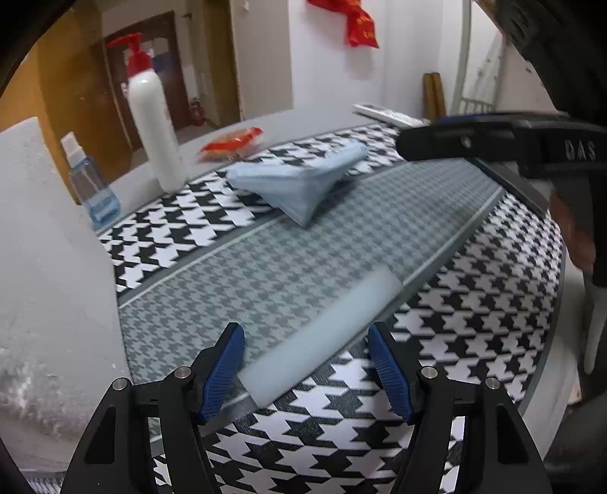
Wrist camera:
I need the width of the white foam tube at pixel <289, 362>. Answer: approximately 2 centimetres
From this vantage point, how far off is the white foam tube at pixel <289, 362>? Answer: approximately 11 centimetres
